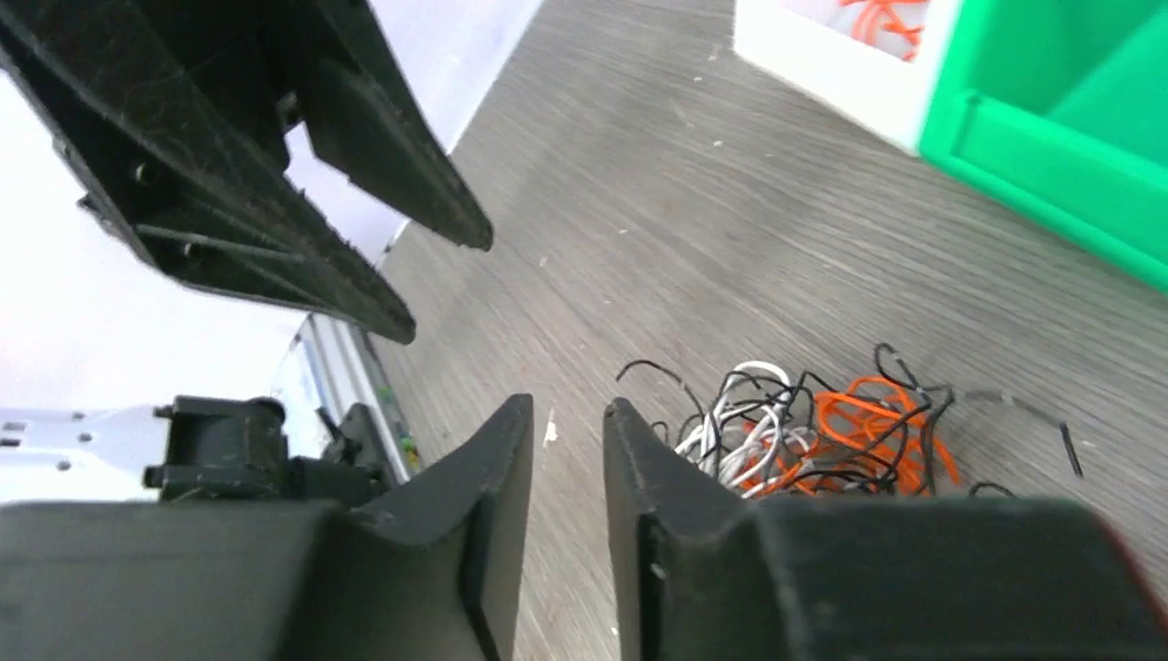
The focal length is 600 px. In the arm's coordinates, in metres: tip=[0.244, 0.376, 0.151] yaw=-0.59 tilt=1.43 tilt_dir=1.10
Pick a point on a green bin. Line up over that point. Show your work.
Green bin: pixel (1044, 55)
Spot straight below the gripper: (795, 506)
Gap right in the picture ≈ 0.128 m
Gap up in the picture ≈ 0.120 m
Picture right, in the arm's axes = (cos(yaw), sin(yaw)) = (cos(-0.59), sin(-0.59)) = (0.831, -0.556)
Picture up, in the arm's axes = (-sin(yaw), cos(yaw)) = (0.556, 0.831)
Move = gap right × picture right + gap up × picture up = 0.128 × (0.831, -0.556) + 0.120 × (0.556, 0.831) = (0.173, 0.029) m
Goal = tip + move = (0.244, 0.376) + (0.173, 0.029) = (0.417, 0.405) m
Length of the move = √(0.173² + 0.029²) = 0.175 m
Lined up to begin with (within 0.02 m)? 0.175 ≥ 0.02, so no
